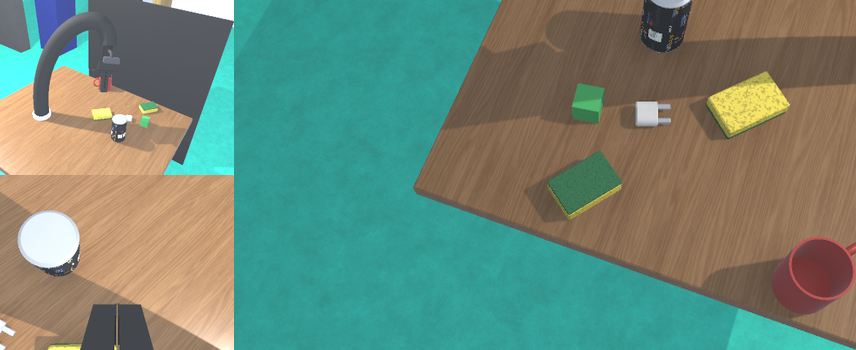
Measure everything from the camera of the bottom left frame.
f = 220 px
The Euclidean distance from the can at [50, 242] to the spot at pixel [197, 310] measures 28 cm.
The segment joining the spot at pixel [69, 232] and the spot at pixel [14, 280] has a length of 16 cm.
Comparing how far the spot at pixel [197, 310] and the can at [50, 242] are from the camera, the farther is the spot at pixel [197, 310].
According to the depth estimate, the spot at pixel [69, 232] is 24 cm from the camera.
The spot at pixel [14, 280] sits 34 cm from the camera.
